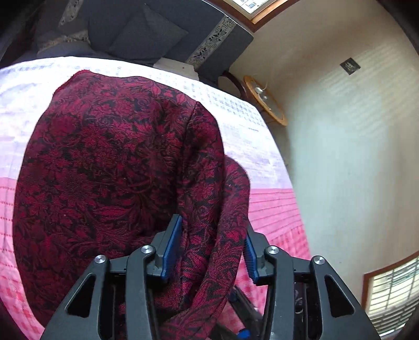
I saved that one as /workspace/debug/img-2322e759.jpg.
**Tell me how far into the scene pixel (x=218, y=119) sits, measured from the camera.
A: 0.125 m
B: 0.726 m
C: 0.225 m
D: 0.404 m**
D: 0.404 m

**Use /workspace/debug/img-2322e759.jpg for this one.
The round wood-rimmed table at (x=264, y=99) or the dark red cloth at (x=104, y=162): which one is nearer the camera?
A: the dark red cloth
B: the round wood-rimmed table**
A: the dark red cloth

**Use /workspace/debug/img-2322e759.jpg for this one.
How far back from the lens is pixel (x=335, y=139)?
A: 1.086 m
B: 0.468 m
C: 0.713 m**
A: 1.086 m

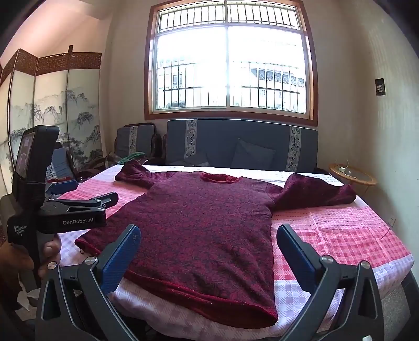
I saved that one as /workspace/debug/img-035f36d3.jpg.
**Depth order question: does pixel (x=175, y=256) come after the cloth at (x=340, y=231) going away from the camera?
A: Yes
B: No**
B: No

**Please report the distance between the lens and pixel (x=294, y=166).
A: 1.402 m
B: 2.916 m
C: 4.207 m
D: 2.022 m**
A: 1.402 m

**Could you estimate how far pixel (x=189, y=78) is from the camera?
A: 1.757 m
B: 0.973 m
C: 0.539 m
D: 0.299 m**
A: 1.757 m

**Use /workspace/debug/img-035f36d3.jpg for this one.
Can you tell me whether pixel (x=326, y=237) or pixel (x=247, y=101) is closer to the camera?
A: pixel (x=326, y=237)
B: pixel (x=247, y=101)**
A: pixel (x=326, y=237)

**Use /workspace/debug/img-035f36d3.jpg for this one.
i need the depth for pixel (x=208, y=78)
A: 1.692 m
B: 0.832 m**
A: 1.692 m

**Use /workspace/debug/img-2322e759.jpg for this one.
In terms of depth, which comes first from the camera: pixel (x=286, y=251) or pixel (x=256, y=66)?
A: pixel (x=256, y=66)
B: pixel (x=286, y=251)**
B: pixel (x=286, y=251)

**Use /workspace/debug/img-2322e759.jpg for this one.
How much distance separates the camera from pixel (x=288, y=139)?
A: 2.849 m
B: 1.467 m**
B: 1.467 m

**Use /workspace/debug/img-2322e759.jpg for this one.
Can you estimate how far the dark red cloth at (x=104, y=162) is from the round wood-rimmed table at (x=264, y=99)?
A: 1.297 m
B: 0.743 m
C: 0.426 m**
A: 1.297 m

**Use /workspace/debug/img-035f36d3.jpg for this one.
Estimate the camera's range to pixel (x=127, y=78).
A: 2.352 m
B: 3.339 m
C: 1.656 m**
C: 1.656 m

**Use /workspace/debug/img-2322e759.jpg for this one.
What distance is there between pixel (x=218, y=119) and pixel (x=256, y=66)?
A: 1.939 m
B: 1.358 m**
B: 1.358 m

